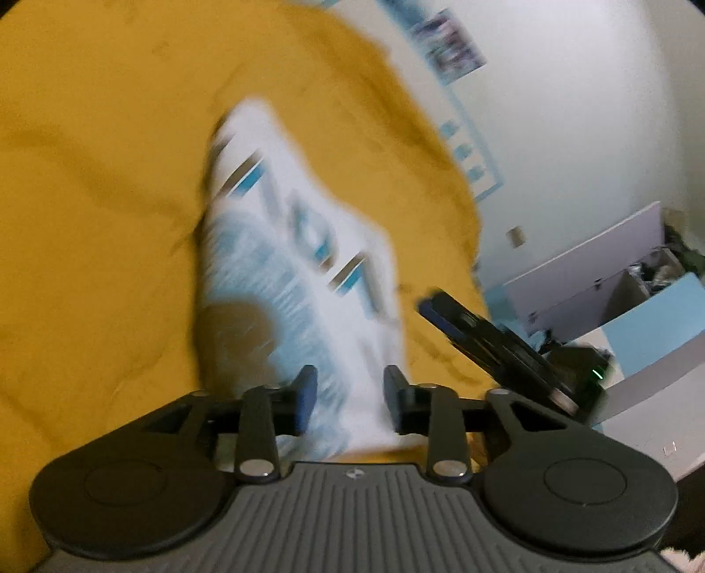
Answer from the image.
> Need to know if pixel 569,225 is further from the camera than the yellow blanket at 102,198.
Yes
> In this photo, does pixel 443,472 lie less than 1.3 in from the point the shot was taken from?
No
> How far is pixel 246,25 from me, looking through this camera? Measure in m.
0.522 m
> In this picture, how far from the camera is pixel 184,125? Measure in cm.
25.7 cm
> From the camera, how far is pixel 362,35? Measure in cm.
132.9 cm
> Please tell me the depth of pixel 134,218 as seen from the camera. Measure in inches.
7.1 in
